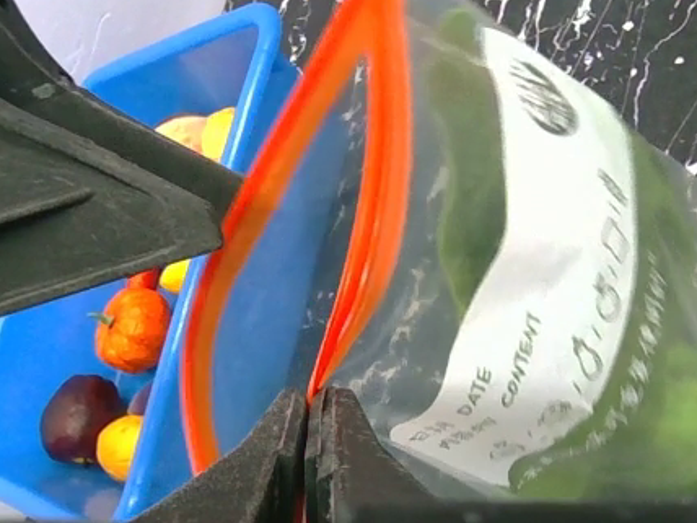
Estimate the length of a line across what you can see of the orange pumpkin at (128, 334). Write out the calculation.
Physical size ≈ 7.7 cm
Endpoints: (119, 368), (143, 287)
Size in pixels = √((143 - 119)² + (368 - 287)²) = 84 px
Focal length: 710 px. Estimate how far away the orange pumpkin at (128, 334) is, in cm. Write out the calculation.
Distance = focal length · physical size / size in pixels = 710 · 7.7 / 84 = 65.1 cm
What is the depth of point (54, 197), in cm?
18.5
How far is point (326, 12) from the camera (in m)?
0.669
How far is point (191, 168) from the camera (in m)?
0.225
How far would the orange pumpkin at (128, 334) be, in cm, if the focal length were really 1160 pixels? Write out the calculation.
Distance = focal length · physical size / size in pixels = 1160 · 7.7 / 84 = 106.3 cm
